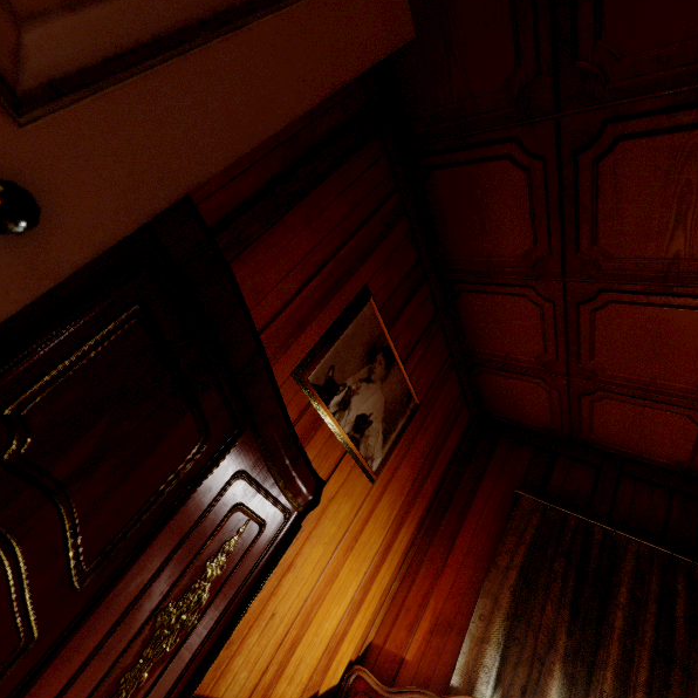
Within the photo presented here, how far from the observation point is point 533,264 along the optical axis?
6.69ft

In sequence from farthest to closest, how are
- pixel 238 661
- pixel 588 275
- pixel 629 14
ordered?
1. pixel 588 275
2. pixel 238 661
3. pixel 629 14

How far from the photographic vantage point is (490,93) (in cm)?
156

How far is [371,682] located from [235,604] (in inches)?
79.5

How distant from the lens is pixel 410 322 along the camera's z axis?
2.35 metres

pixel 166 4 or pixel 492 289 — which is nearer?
pixel 166 4

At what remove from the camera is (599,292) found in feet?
6.37

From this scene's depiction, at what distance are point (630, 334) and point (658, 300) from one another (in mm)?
271

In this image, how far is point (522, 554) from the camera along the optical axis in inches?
101

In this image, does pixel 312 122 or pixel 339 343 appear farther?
pixel 339 343

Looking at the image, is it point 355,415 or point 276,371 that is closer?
point 276,371

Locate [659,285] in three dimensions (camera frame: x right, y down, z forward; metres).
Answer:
(1.47, -0.30, 1.74)

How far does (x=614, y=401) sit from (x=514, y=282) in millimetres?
1083

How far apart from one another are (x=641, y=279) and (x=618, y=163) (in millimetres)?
595

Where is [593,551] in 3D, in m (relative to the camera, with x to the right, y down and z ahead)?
(1.58, 1.30, 2.43)

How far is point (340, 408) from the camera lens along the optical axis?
6.43ft

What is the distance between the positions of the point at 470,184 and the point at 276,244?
42.9 inches

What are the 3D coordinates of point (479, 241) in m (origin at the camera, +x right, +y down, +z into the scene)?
(0.75, -0.62, 2.13)

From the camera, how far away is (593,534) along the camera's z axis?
2495mm

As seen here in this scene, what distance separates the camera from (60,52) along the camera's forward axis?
42 centimetres

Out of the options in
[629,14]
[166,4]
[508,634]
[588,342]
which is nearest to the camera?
[166,4]

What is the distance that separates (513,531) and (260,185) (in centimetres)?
276

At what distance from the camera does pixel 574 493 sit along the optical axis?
110 inches
